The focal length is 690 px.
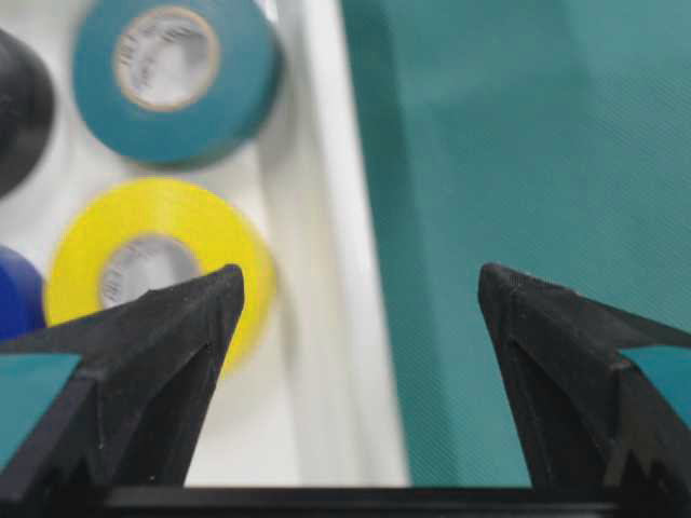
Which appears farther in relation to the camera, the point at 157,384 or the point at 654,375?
the point at 157,384

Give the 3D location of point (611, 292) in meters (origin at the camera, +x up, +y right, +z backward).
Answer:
(-0.012, 0.087, -0.216)

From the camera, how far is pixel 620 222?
217mm

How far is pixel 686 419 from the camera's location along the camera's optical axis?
87 mm

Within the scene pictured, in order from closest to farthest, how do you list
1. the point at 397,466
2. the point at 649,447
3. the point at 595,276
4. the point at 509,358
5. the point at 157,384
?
1. the point at 649,447
2. the point at 157,384
3. the point at 509,358
4. the point at 397,466
5. the point at 595,276

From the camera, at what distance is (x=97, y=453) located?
9.4cm

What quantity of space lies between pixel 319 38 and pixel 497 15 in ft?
0.221

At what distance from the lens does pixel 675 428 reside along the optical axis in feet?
0.286

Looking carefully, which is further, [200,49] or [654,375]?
[200,49]

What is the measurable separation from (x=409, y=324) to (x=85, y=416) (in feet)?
0.483

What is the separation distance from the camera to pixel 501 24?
0.229 metres

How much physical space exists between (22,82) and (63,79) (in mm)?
18

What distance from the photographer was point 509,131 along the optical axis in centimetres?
22.6

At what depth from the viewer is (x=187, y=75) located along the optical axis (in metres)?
0.245

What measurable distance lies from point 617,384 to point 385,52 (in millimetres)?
167

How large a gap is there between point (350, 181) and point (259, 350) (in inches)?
2.86

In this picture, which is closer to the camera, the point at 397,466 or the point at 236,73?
the point at 397,466

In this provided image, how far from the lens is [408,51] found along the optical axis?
234 mm

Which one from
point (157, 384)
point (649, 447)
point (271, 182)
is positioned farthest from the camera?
point (271, 182)

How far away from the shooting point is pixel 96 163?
25.3 centimetres

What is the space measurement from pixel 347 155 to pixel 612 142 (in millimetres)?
89

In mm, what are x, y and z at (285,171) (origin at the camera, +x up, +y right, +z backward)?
(29, -17, -237)

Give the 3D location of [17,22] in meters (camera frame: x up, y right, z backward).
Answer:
(0.089, -0.120, -0.260)
